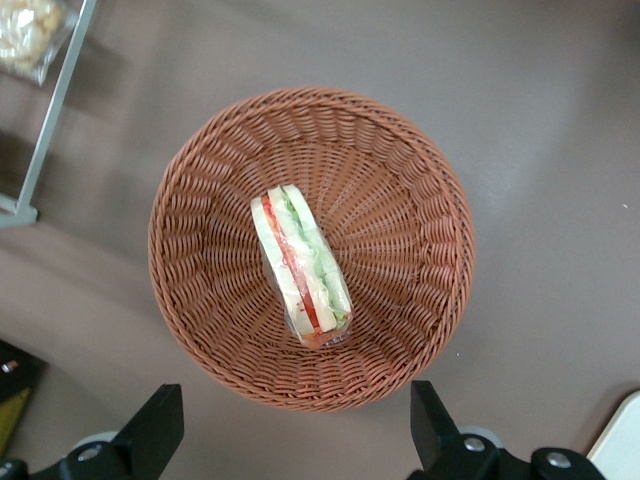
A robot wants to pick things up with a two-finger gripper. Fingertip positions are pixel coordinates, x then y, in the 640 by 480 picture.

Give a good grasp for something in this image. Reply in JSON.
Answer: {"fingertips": [[263, 294], [353, 255]]}

